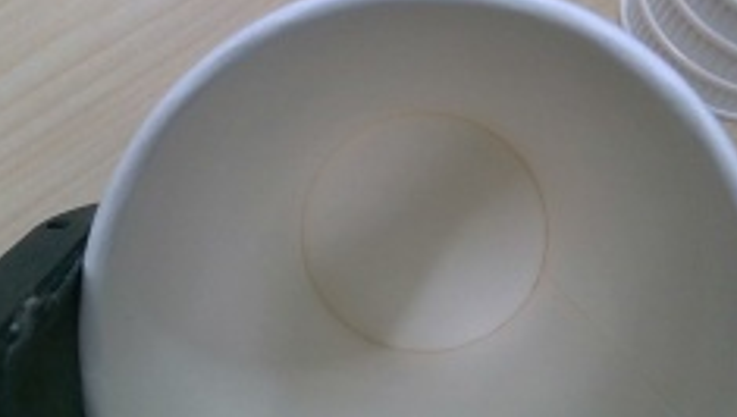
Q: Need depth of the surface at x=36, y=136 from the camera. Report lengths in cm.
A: roughly 21.8 cm
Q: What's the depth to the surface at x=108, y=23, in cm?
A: roughly 23.6 cm
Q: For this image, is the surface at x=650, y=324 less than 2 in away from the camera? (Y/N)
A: N
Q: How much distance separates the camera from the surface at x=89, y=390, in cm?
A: roughly 7.9 cm
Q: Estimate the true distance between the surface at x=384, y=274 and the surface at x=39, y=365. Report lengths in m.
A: roughly 0.067 m
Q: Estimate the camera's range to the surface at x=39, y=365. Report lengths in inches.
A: roughly 2.7 in
